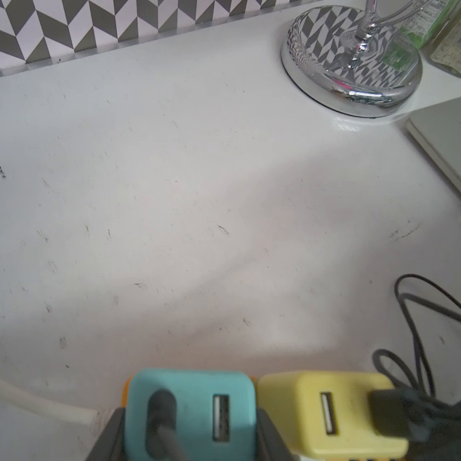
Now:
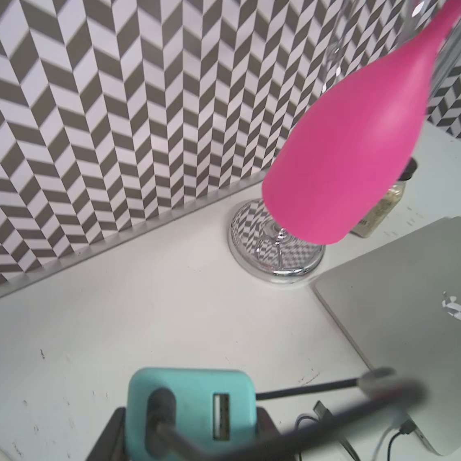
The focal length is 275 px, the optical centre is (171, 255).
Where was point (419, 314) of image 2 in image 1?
out of view
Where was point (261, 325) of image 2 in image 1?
[335, 163]
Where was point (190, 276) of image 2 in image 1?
[230, 99]
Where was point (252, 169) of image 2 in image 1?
out of view
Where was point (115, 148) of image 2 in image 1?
out of view
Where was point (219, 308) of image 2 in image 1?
[274, 138]
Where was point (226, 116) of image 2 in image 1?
out of view
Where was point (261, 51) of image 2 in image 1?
out of view
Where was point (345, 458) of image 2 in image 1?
out of view
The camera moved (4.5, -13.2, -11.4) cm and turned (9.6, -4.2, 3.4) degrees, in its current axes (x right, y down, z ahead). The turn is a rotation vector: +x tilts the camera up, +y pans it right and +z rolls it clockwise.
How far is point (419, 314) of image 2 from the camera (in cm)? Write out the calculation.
In image 1: out of view, so can't triangulate
Estimated depth ≈ 34.8 cm
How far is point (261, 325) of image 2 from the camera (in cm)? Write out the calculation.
In image 1: (335, 163)
Lens distortion: small, but non-square pixels can throw off triangulation
Estimated depth ≈ 36.3 cm
